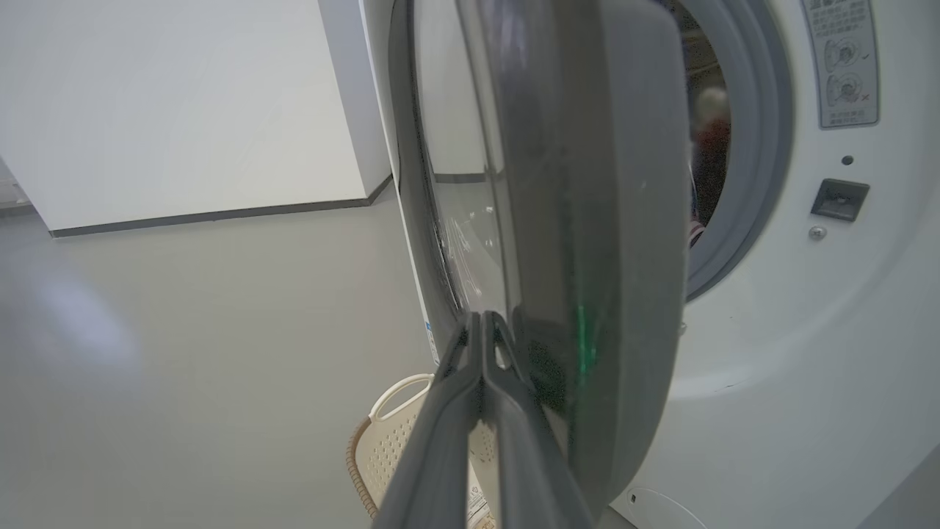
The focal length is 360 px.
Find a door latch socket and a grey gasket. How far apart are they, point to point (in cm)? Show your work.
Door latch socket: pixel (839, 199), depth: about 17.8 cm
Grey gasket: pixel (764, 147), depth: about 19.4 cm
Difference in the image plane: about 4.2 cm
Depth difference = 19.4 - 17.8 = 1.6 cm
Total distance = sqrt(difference in the image plane^2 + depth difference^2) = sqrt(4.2^2 + 1.6^2) = 4.5 cm
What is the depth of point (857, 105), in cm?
15.9
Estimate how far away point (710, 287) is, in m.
0.251
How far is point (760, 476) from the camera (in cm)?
25.5
